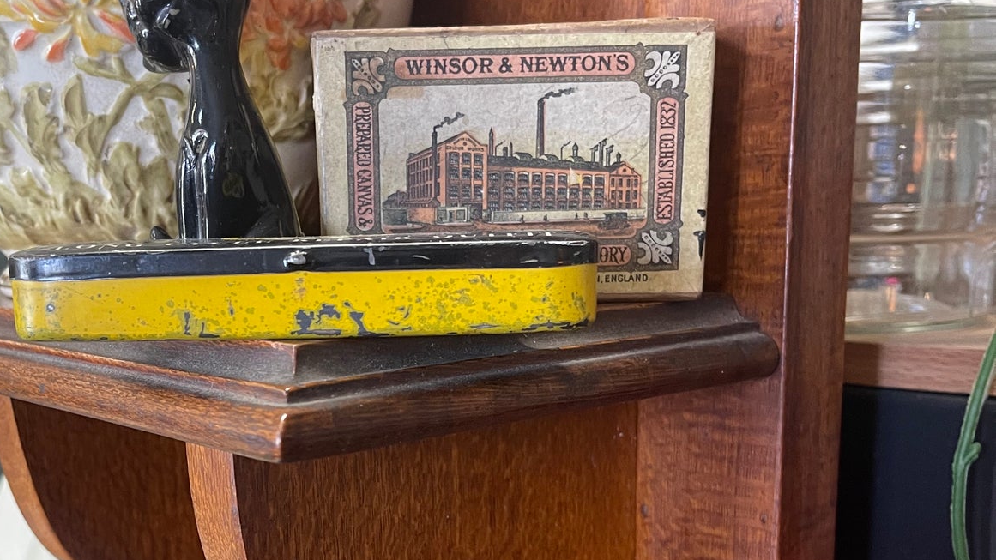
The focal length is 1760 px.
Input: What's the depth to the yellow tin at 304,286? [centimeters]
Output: Around 47.6 cm.
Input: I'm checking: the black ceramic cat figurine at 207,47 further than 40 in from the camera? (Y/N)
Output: N
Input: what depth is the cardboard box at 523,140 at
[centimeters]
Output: 55.7 cm.
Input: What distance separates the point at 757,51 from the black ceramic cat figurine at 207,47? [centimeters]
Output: roughly 17.9 cm
